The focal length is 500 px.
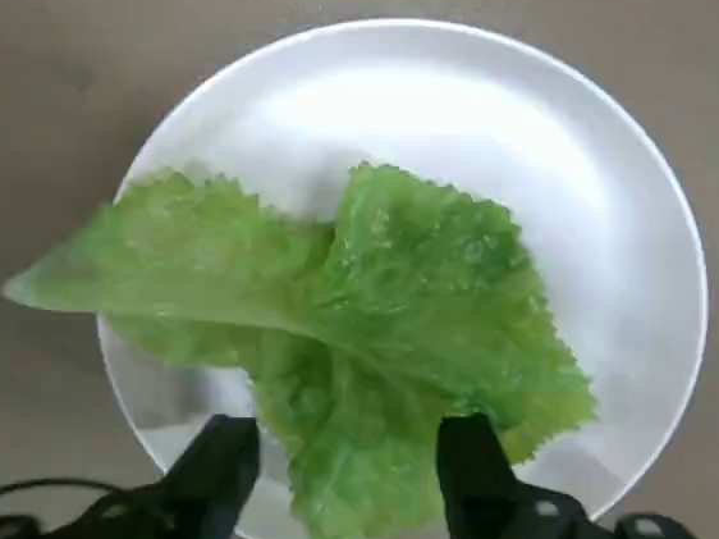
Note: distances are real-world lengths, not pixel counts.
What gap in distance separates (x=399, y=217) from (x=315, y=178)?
28 millimetres

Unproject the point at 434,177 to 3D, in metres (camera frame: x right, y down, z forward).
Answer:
(0.022, -0.027, 0.147)

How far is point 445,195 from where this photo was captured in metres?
0.14

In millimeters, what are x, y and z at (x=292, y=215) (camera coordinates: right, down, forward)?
(-20, -17, 154)

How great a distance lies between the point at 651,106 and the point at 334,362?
122 millimetres

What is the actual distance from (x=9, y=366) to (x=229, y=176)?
12.1 centimetres

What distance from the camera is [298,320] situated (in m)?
0.14

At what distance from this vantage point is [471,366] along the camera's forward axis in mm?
143

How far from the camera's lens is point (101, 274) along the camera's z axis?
0.457 feet

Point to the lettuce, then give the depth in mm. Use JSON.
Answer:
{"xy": [342, 360], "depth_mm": 148}

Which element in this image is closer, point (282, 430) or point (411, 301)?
point (411, 301)

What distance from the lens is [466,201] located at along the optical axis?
14.5 centimetres

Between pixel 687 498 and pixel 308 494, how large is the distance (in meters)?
0.14

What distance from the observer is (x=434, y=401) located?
14.7 centimetres

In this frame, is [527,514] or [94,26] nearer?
[527,514]

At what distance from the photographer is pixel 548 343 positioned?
145 millimetres

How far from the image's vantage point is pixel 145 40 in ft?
0.50
